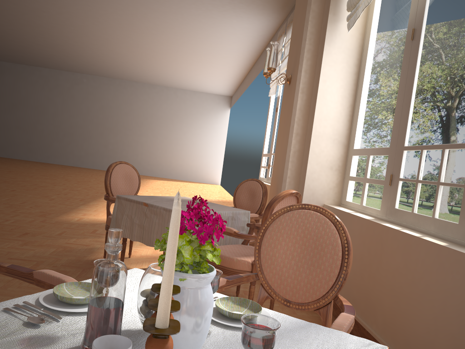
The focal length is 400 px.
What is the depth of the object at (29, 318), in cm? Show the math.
Edges: (2, 309), (44, 322)
Real size ≈ 9.0 cm
Apparent size = √((44 − 2)² + (322 − 309)²) = 44 px
Distance = focal length × real size ÷ apparent size = 400 × 9.0 ÷ 44 = 81.8 cm
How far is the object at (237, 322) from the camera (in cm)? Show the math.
Edges: (213, 311), (271, 315)
Real size ≈ 14.4 cm
Apparent size = √((271 − 213)² + (315 − 311)²) = 58 px
Distance = focal length × real size ÷ apparent size = 400 × 14.4 ÷ 58 = 99.3 cm
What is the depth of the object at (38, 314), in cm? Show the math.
Edges: (14, 304), (61, 319)
Real size ≈ 10.3 cm
Apparent size = √((61 − 14)² + (319 − 304)²) = 49 px
Distance = focal length × real size ÷ apparent size = 400 × 10.3 ÷ 49 = 84.1 cm
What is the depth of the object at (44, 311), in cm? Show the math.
Edges: (23, 301), (61, 318)
Real size ≈ 9.1 cm
Apparent size = √((61 − 23)² + (318 − 301)²) = 42 px
Distance = focal length × real size ÷ apparent size = 400 × 9.1 ÷ 42 = 86.7 cm
